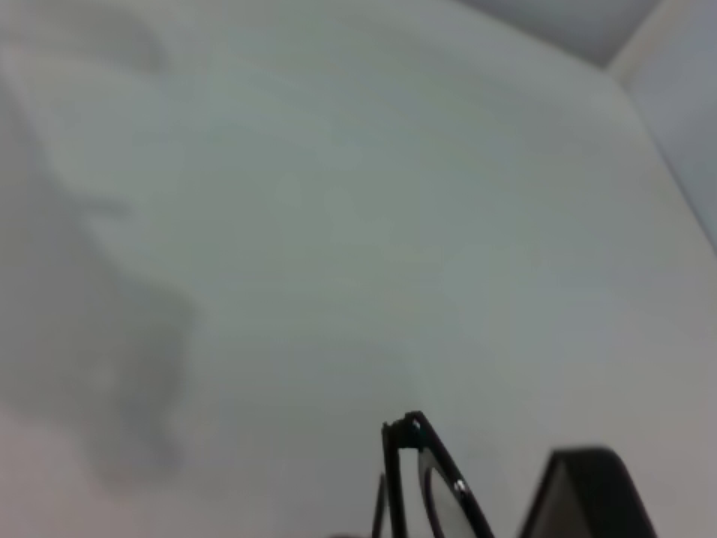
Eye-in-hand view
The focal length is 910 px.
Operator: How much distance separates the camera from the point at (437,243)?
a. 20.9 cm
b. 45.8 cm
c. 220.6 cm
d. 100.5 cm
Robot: b. 45.8 cm
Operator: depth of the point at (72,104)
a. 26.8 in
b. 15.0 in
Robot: b. 15.0 in
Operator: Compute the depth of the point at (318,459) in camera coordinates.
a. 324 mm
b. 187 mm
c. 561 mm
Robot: a. 324 mm
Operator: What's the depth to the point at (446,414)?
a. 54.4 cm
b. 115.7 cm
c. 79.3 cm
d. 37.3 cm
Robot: d. 37.3 cm
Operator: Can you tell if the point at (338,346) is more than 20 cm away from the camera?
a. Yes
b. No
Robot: a. Yes
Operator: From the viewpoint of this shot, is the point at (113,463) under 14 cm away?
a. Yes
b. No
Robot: b. No
